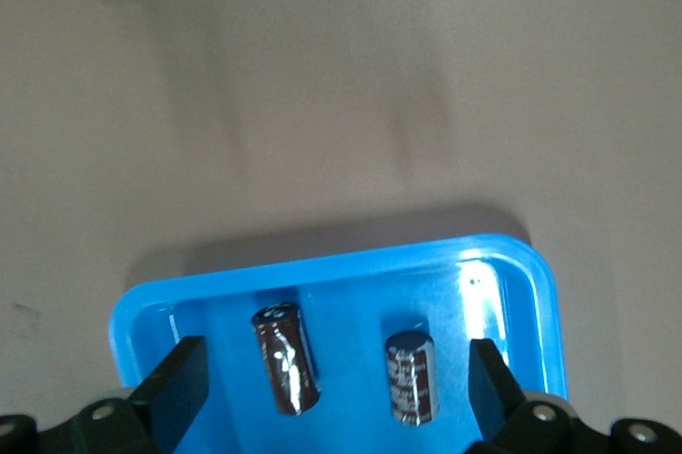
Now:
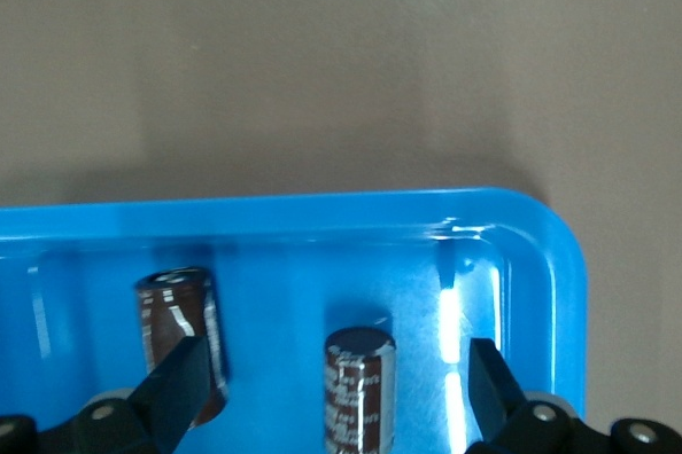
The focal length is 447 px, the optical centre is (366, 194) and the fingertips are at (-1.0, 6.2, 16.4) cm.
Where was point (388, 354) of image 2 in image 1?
[429, 349]
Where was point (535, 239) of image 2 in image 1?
[520, 264]
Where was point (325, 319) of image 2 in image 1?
[381, 328]
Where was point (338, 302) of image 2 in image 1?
[389, 315]
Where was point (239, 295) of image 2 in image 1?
[320, 319]
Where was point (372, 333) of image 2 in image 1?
[416, 334]
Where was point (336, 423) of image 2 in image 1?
[400, 398]
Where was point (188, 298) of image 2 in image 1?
[289, 328]
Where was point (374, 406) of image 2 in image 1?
[423, 384]
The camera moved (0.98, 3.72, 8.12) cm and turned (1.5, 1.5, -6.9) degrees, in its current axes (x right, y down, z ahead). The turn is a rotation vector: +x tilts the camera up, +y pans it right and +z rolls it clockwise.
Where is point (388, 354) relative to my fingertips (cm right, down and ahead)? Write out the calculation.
Match in image 1: (429, 349)
Lens distortion: small
With the camera's turn undone = (429, 349) rotated by (-1.5, -1.5, 6.9) degrees = (398, 368)
Disparity in y = 368 - 354 = 14 px
Pixels from centre = 368 - 194 = 174 px
Depth = (focal length * move down - pixels from centre * move ahead) / disparity = (447 * 3.72 - 174 * 8.12) / 14 = (1662.84 - 1412.88) / 14 = 249.96 / 14 = 17.9 cm
Right of the camera = (x - centre x) * depth / focal length = (388 - 366) * 17.9 / 447 = 0.9 cm
Down from the camera = (y - centre y) * depth / focal length = (354 - 194) * 17.9 / 447 = 6.4 cm
Offset = (right, down, depth) - fingertips = (0.9, 6.4, 17.9) - (-1.0, 6.2, 16.4) = (1.9, 0.2, 1.5) cm
Between the fingers? maybe
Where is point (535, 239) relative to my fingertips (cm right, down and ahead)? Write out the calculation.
Match in image 1: (520, 264)
Lens distortion: small
With the camera's turn undone = (520, 264) rotated by (-1.5, -1.5, 6.9) degrees = (498, 293)
Disparity in y = 293 - 239 = 54 px
Pixels from centre = 293 - 194 = 99 px
Depth = (focal length * move down - pixels from centre * move ahead) / disparity = (447 * 3.72 - 99 * 8.12) / 54 = (1662.84 - 803.88) / 54 = 858.96 / 54 = 15.9 cm
Right of the camera = (x - centre x) * depth / focal length = (535 - 366) * 15.9 / 447 = 6.0 cm
Down from the camera = (y - centre y) * depth / focal length = (239 - 194) * 15.9 / 447 = 1.6 cm
Offset = (right, down, depth) - fingertips = (6.0, 1.6, 15.9) - (-1.0, 6.2, 16.4) = (7.0, -4.6, -0.5) cm
Between the fingers? no
